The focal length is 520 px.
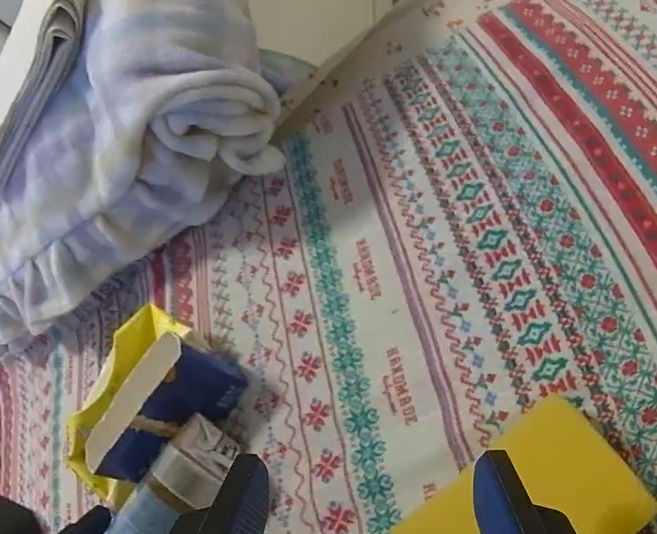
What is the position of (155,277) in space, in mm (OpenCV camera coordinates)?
(-144, 6, 421)

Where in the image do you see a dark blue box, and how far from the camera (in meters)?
(188, 407), 0.274 meters

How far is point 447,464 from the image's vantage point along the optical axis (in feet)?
0.707

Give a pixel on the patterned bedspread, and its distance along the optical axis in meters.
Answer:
(617,202), 0.219 meters

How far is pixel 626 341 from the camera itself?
0.625ft

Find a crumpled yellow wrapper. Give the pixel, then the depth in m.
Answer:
(111, 392), 0.291 m

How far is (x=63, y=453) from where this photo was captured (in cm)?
40.3

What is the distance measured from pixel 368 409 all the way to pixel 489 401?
0.207 ft

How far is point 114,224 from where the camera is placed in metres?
0.368

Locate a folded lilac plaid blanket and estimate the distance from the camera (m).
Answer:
(125,83), 0.271 m

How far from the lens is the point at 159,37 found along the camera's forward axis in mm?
265

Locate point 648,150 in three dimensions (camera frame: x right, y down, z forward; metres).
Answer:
(0.155, -0.062, 0.219)

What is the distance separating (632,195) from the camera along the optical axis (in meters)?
0.216

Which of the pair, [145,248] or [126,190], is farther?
[145,248]

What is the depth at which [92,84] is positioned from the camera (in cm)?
29.0

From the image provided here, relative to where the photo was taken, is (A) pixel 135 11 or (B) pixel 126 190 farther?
(B) pixel 126 190

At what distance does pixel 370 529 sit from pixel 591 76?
0.881 feet

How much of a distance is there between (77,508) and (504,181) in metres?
0.395

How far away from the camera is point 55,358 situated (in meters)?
0.474

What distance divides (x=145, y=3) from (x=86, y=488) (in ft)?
1.156

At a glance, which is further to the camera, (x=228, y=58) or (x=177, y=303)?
(x=177, y=303)
